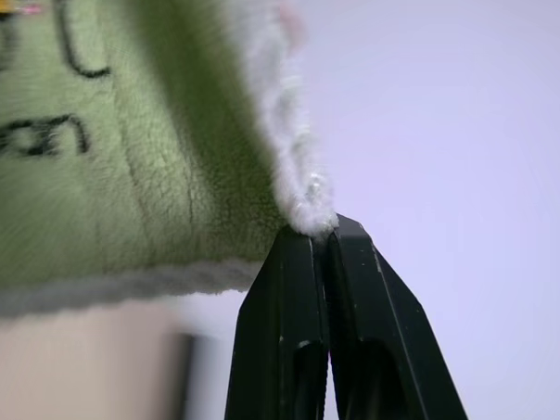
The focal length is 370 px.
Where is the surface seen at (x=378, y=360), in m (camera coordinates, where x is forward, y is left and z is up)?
(0.062, -0.017, -0.025)

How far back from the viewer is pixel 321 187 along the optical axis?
8.3cm

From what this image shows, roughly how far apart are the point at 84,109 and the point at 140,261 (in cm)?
4.8

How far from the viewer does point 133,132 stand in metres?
0.101

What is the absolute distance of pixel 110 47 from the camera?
0.344 feet

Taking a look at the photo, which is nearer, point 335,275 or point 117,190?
point 335,275

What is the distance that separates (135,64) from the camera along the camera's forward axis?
104 mm

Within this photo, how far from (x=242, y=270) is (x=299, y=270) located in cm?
3.4

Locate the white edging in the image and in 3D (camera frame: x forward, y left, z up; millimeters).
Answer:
(304, 198), at (79, -5, 2)

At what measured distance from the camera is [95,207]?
0.327ft

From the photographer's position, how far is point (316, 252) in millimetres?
78

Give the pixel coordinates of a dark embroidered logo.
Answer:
(38, 139)

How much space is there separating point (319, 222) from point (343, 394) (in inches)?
1.32

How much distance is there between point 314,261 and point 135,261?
0.054m

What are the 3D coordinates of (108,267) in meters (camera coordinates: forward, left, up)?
(0.099, 0.047, -0.016)

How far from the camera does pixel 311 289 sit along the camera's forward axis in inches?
2.66

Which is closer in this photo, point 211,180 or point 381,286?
point 381,286

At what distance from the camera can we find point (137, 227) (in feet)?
0.325
